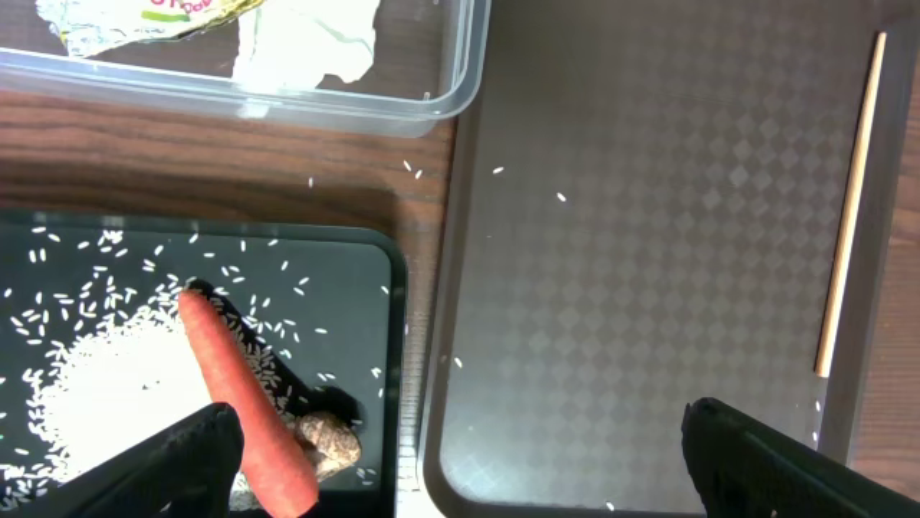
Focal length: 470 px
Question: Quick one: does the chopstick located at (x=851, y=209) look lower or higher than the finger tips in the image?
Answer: The chopstick located at (x=851, y=209) is higher in the image.

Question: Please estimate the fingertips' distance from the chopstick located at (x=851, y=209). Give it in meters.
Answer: 0.37 m from the fingertips.

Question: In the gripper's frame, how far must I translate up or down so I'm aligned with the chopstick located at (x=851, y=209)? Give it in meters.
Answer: It's 0.04 m down.

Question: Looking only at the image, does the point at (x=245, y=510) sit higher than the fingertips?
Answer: No.

